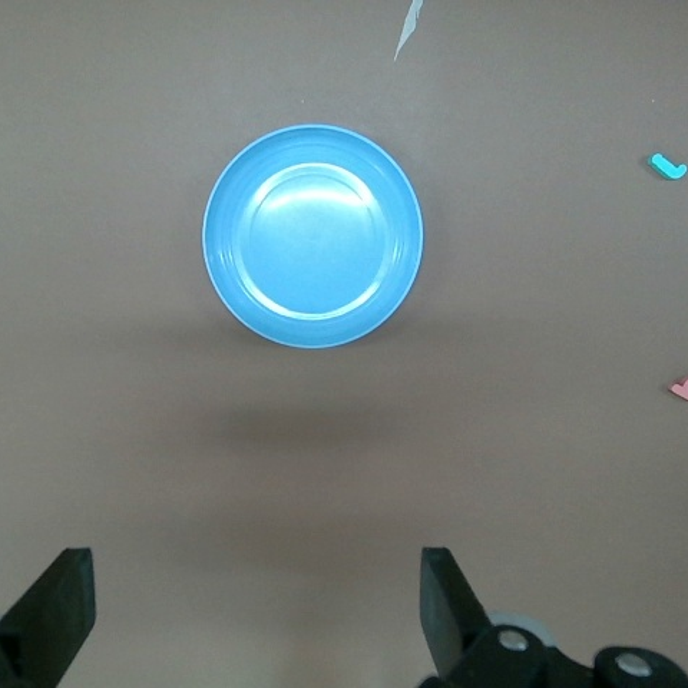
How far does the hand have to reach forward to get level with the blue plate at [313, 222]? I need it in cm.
36.3

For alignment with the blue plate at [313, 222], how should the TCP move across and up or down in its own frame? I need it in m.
right: 0.027, up: 0.148

